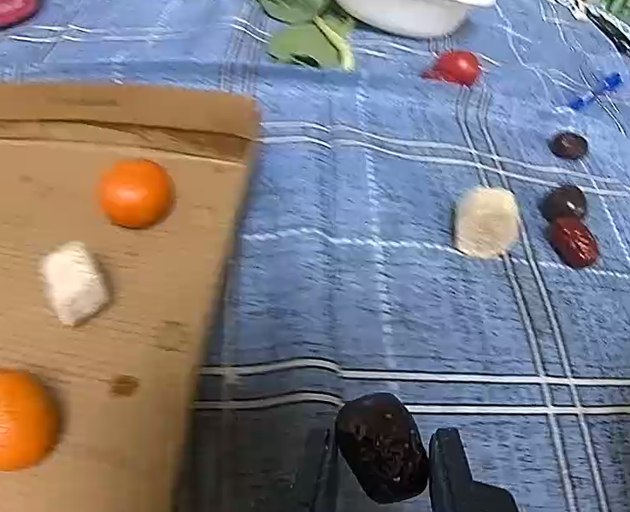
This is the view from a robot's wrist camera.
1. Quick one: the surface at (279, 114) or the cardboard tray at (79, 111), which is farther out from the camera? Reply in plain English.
The farther one is the surface at (279, 114).
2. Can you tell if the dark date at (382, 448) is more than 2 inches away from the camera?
Yes.
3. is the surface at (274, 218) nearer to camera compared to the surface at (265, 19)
Yes.
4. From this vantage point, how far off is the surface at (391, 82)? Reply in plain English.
The surface at (391, 82) sits about 13.1 inches away.
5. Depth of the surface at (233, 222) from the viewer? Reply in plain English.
Somewhere near 9.2 inches.
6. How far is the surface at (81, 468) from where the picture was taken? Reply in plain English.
Looks like 6.5 inches.
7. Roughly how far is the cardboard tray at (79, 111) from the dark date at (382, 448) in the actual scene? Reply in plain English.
I'd say 9.6 inches.
